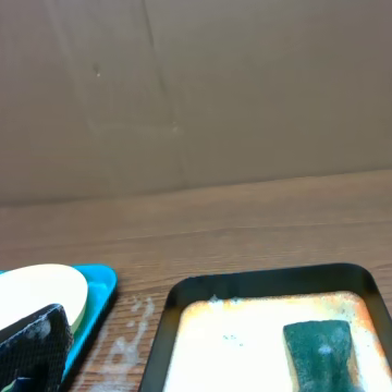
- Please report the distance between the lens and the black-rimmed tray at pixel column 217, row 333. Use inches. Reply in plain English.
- It's about 12.5 inches away.
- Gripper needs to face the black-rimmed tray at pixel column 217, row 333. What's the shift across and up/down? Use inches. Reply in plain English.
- 0.7 inches left and 6.9 inches down, then it's aligned.
